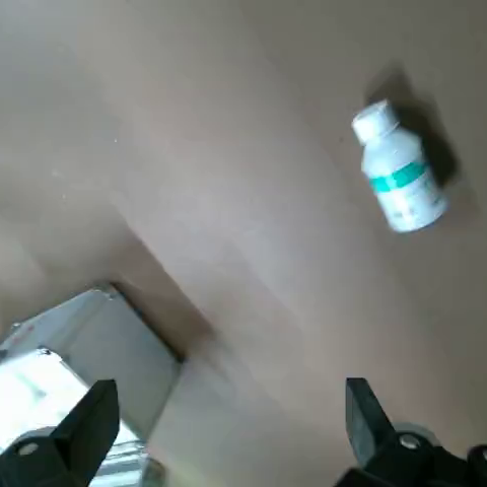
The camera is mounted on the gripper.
Input: width of the bottle at <396, 169> (cm)? Leave out the unit.
Output: 4.3
Input: So how long's the bottle at <396, 169> (cm)? Leave out the unit.
Output: 10.4
